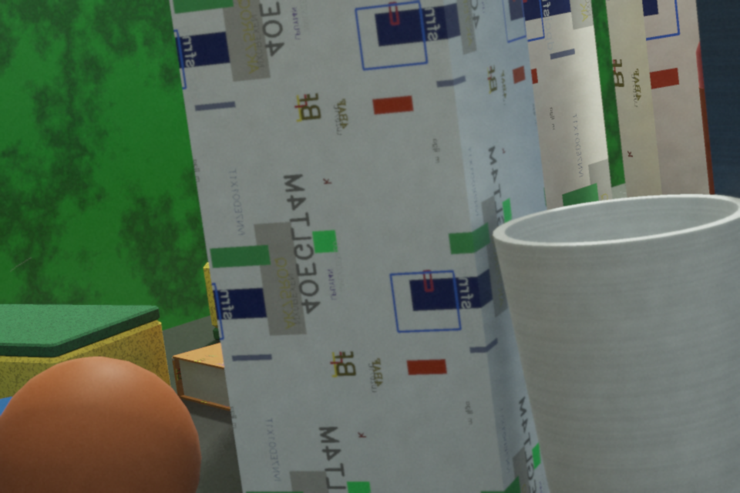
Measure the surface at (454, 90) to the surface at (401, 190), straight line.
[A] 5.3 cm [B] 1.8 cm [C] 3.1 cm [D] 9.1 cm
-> [C]
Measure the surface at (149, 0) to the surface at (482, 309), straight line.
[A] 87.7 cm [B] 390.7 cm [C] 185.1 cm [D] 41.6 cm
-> [A]
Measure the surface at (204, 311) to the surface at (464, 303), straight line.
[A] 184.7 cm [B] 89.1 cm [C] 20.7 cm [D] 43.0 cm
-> [B]
